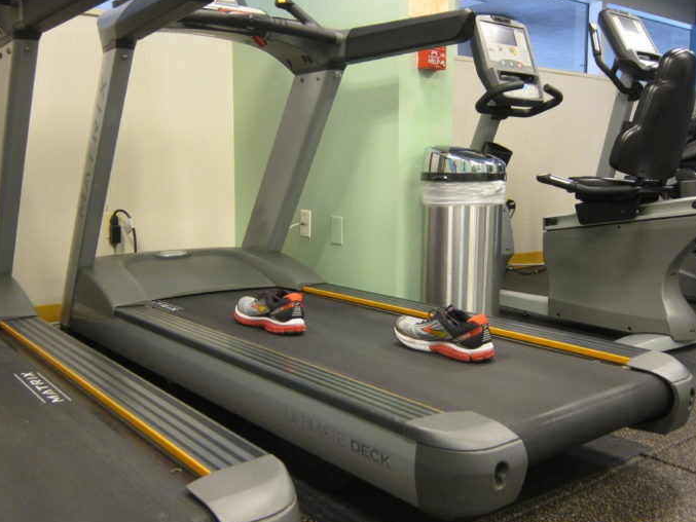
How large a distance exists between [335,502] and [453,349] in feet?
1.66

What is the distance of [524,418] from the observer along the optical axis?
1.31 metres

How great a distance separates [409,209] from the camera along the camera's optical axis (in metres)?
2.84

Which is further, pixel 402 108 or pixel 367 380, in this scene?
pixel 402 108

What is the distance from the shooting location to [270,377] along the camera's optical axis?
161 cm

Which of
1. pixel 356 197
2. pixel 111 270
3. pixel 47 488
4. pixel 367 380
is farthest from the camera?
pixel 356 197

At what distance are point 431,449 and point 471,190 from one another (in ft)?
5.51

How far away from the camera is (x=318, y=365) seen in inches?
66.6

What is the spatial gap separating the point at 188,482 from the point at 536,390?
0.81 m

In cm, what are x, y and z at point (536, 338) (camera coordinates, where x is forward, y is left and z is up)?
(196, -55, -23)

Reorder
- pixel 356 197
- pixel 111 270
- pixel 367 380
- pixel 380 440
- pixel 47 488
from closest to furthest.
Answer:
pixel 47 488
pixel 380 440
pixel 367 380
pixel 111 270
pixel 356 197

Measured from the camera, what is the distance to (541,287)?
4050 mm

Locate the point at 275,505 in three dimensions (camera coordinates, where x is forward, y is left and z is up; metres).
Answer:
(0.94, 0.10, -0.35)

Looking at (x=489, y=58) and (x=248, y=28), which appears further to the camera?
(x=489, y=58)

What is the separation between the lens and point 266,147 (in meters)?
3.38

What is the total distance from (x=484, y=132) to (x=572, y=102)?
220cm

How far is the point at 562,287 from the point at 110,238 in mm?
2142

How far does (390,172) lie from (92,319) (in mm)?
1322

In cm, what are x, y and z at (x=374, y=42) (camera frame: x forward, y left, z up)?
(248, -10, 81)

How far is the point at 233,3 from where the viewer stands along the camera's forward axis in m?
2.59

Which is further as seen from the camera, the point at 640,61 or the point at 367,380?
the point at 640,61

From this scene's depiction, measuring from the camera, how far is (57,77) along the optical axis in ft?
9.67

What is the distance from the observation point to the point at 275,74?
329 centimetres
